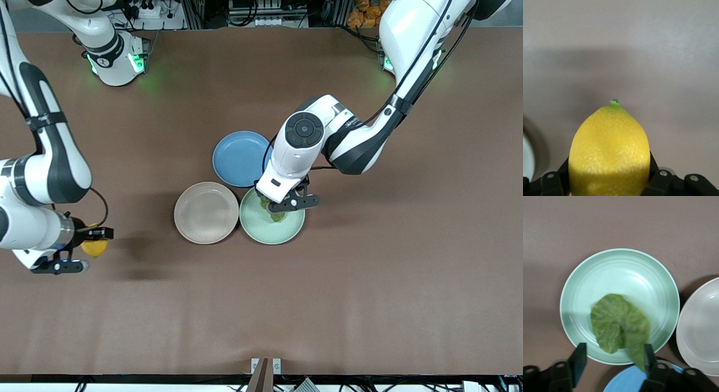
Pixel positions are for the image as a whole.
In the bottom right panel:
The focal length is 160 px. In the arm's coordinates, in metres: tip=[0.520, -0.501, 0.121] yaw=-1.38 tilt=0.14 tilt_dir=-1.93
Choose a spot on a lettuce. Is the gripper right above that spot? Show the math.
Lettuce: pixel (620, 328)
Spot straight below the gripper: (611, 322)
Offset right in the picture ~ 0.015 m
Offset up in the picture ~ -0.012 m
Picture right, in the arm's axes = (cos(yaw), sin(yaw)) = (cos(-1.38), sin(-1.38)) = (0.190, -0.982)
Picture up, in the arm's axes = (-sin(yaw), cos(yaw)) = (0.982, 0.190)
Move = offset right * picture right + offset up * picture up = 0.015 * (0.190, -0.982) + (-0.012) * (0.982, 0.190) = (-0.009, -0.017) m
New position = tip + move = (0.520, -0.501) + (-0.009, -0.017) = (0.511, -0.518) m
Length of the move = sqrt((-0.009)**2 + (-0.017)**2) = 0.019 m
Lined up (within 0.02 m)? 0.019 < 0.02, so yes
